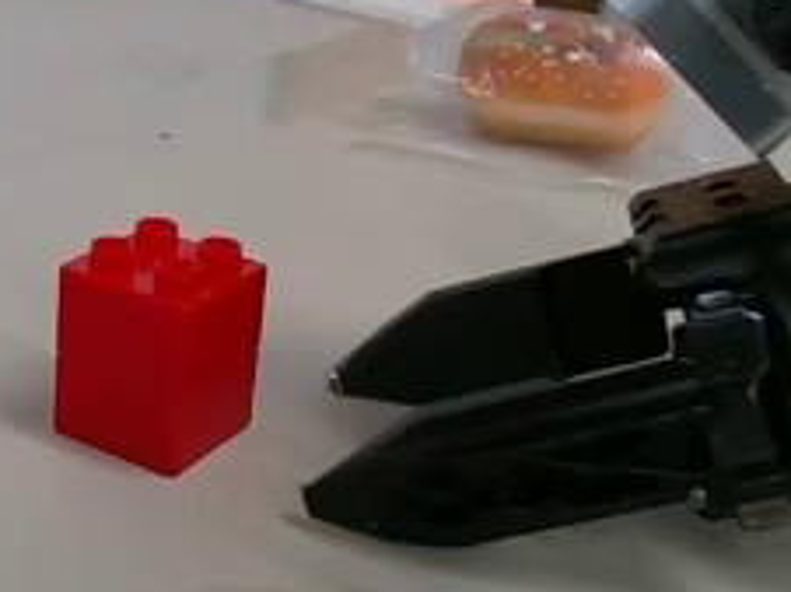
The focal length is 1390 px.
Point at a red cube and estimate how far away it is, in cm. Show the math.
Pixel: (155, 345)
Opposite edges: (154, 470), (164, 218)
Size in the image = sqrt((164 - 154)**2 + (470 - 218)**2) = 252 px
Real size ~ 5.1 cm
Distance = focal length * real size / size in the image = 1390 * 5.1 / 252 = 28.1 cm
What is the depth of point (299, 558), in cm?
25.7
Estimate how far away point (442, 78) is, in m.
0.585
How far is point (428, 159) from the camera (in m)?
0.492
